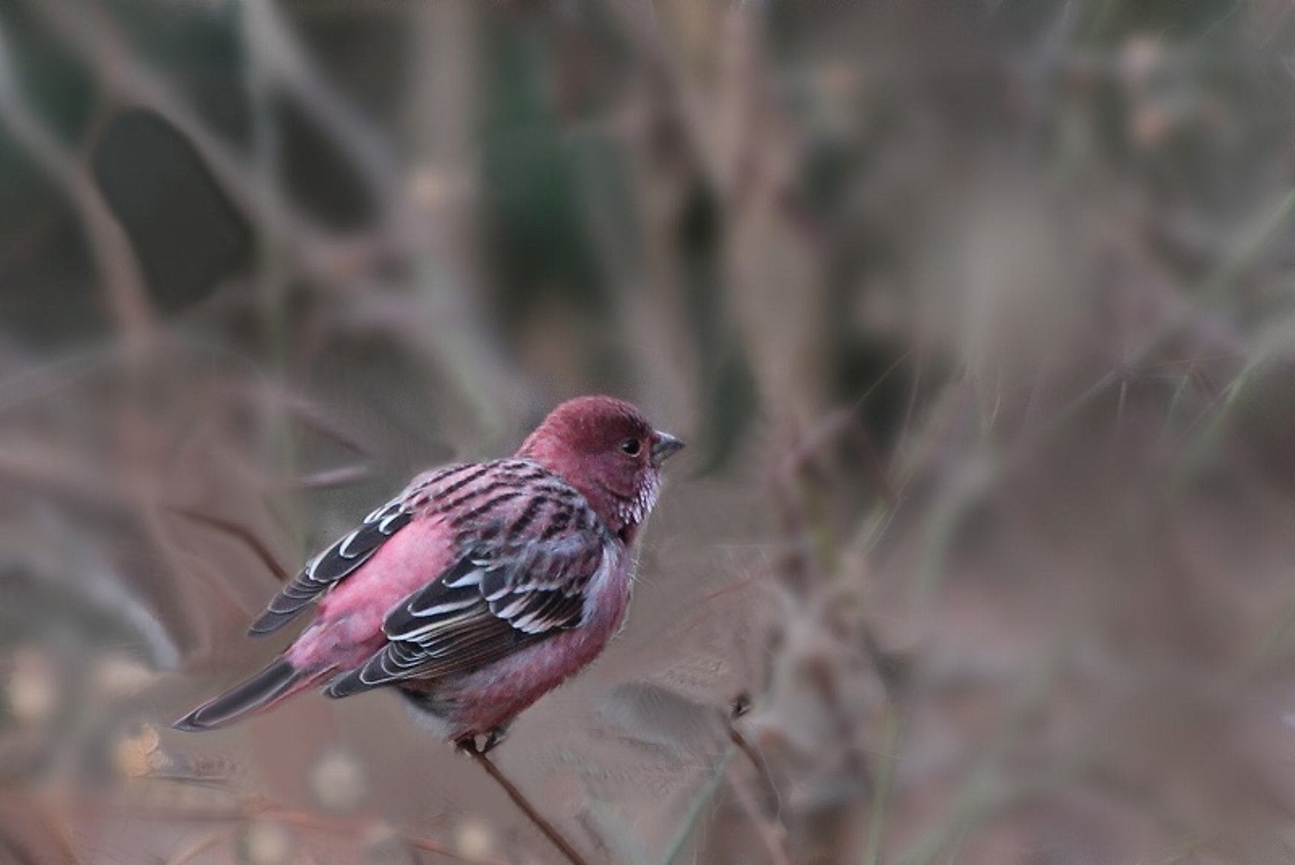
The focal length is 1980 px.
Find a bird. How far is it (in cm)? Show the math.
Location: (475, 580)
Edges: (174, 726), (679, 449)
Size in the image = √((679 − 174)² + (726 − 449)²) = 576 px
Real size ≈ 13.0 cm
Distance = focal length × real size / size in the image = 1980 × 13.0 / 576 = 44.7 cm
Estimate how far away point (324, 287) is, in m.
0.521
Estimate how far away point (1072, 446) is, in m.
0.489
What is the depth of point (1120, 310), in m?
0.511
